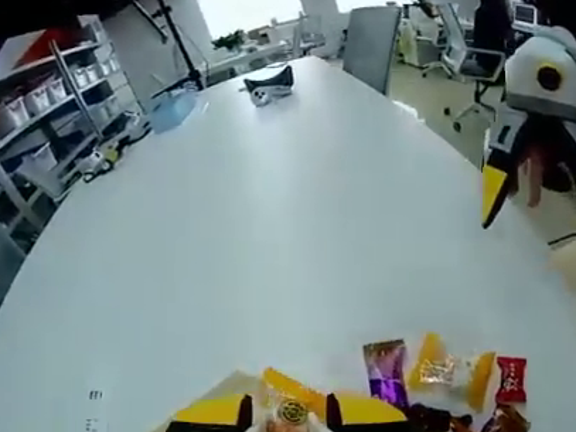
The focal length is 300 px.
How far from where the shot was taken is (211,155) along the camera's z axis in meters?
0.695

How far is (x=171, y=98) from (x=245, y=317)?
1.222 m

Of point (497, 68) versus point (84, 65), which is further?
point (84, 65)

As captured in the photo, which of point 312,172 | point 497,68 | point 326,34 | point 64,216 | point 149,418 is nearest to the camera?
point 149,418

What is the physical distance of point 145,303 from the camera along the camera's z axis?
0.367 meters

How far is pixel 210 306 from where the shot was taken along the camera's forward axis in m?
0.332

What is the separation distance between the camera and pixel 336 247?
35.3 cm

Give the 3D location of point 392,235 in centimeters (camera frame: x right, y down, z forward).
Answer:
(12.6, 2.1, 34.3)

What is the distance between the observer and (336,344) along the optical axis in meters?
0.255

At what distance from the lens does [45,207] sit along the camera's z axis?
1.776 m

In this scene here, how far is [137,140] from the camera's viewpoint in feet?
3.725

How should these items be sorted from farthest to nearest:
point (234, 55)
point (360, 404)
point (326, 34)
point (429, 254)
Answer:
point (326, 34), point (234, 55), point (429, 254), point (360, 404)

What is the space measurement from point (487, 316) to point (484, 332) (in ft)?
0.060

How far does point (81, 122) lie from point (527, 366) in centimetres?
389.2

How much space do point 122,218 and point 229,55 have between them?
3.046 meters

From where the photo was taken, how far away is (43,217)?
171.8 cm

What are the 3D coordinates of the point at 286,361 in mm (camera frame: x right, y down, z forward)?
(-1, 135, 254)

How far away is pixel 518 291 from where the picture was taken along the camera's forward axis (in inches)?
9.23

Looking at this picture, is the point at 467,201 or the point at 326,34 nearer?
the point at 467,201

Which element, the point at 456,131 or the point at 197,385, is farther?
the point at 456,131

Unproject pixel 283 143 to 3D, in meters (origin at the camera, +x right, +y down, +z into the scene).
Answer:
(-0.009, -0.155, 0.626)

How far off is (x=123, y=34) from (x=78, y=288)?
4.521m

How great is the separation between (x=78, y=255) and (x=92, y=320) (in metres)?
0.252
